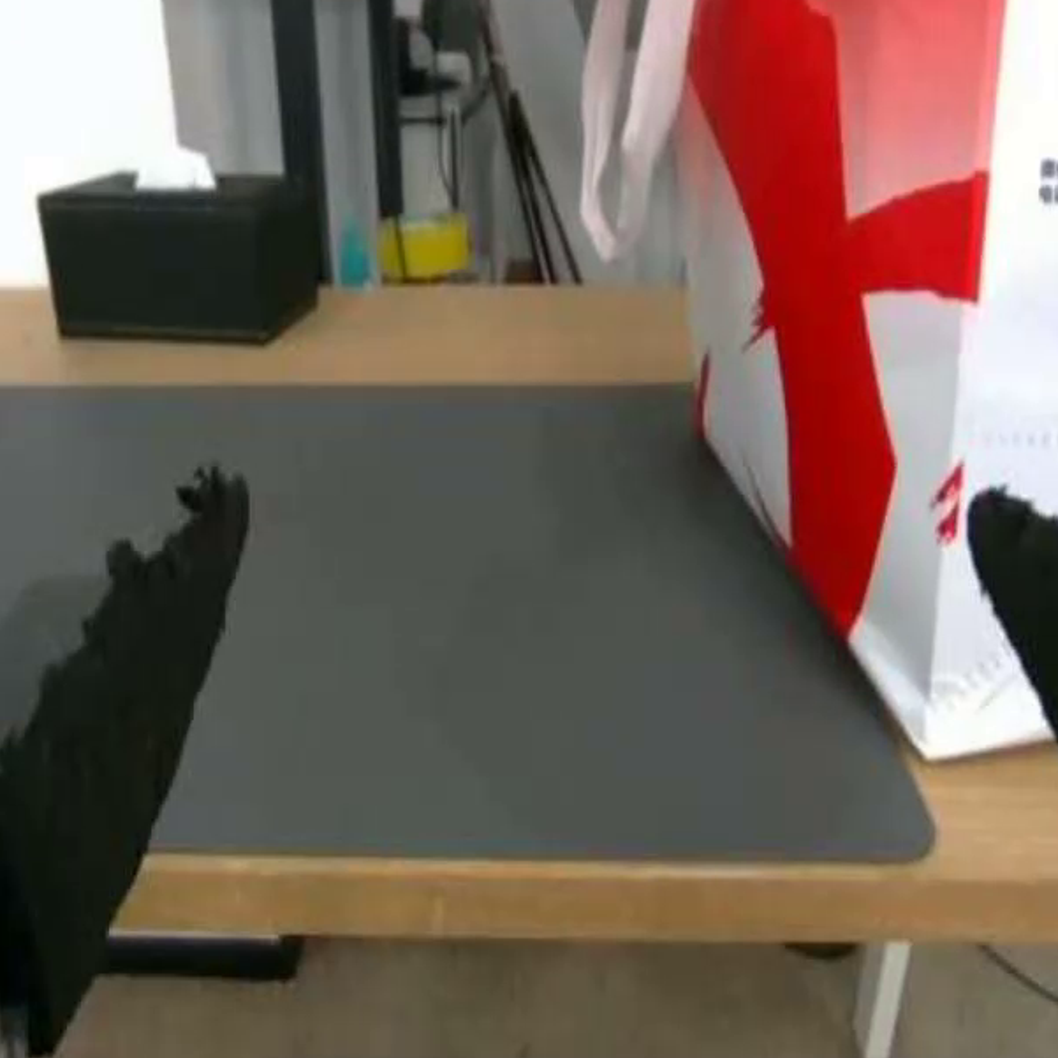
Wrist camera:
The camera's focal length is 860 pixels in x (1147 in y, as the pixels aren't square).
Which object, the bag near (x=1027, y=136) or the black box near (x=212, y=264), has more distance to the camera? black box
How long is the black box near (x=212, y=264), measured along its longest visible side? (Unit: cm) 23.1
